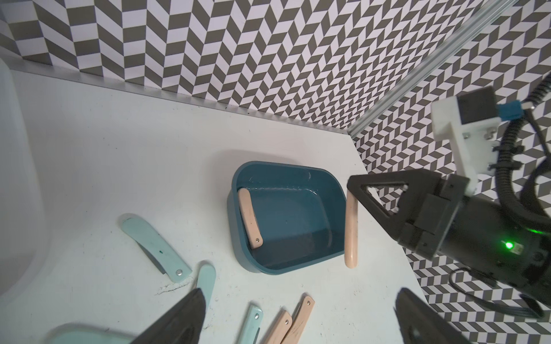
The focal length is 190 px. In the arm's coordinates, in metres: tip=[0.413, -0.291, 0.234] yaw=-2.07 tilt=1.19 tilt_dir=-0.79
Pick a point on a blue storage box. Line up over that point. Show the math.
Blue storage box: pixel (297, 195)
Going straight down, the gripper lands at: (191, 317)
Error right in the picture ~ 0.160 m
Error up in the picture ~ 0.219 m
Picture right, in the arm's axes = (cos(yaw), sin(yaw)) = (cos(-2.07), sin(-2.07)) = (-0.479, -0.878)
Picture up, in the arm's axes = (-sin(yaw), cos(yaw)) = (0.878, -0.479)
Move = error right * picture right + error up * picture up = 0.160 * (-0.479, -0.878) + 0.219 * (0.878, -0.479) = (0.116, -0.245) m
Goal = tip + move = (0.413, -0.291) + (0.116, -0.245) = (0.529, -0.536) m
Length of the move = sqrt(0.116**2 + (-0.245)**2) = 0.271 m
Already lined up (within 0.02 m)? 0.271 >= 0.02, so no
